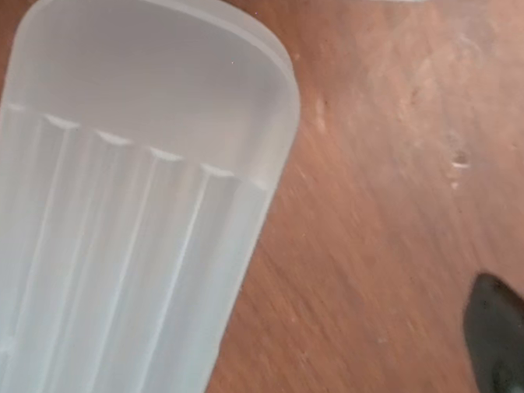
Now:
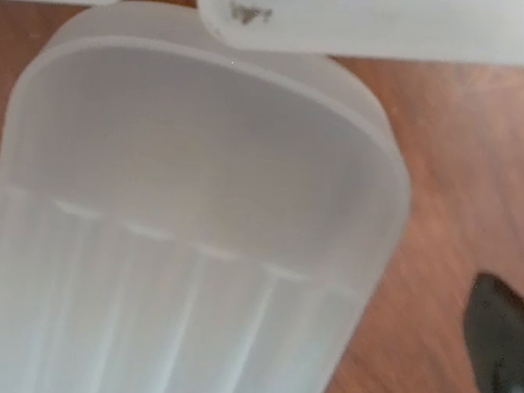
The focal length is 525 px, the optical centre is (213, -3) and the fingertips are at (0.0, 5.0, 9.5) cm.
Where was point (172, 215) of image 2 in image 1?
[133, 124]
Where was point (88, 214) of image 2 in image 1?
[70, 125]
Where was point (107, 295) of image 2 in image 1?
[82, 192]
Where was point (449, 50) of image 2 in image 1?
out of view
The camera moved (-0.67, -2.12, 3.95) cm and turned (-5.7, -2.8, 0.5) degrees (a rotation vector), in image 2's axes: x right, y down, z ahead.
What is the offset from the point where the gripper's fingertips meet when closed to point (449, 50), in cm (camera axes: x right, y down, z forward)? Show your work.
Match in image 1: out of view, so can't triangulate
Depth by eye ≈ 7.9 cm
Right of the camera = (x - centre x) × depth / focal length = (449 - 213) × 7.9 / 525 = 3.6 cm
Down from the camera = (y - centre y) × depth / focal length = (50 - (-3)) × 7.9 / 525 = 0.8 cm
From the fingertips = (right, down, depth) - fingertips = (3.6, 0.8, 7.9) - (0.0, 5.0, 9.5) = (3.6, -4.2, -1.6) cm
If I closed now, would that point be between the fingertips? no
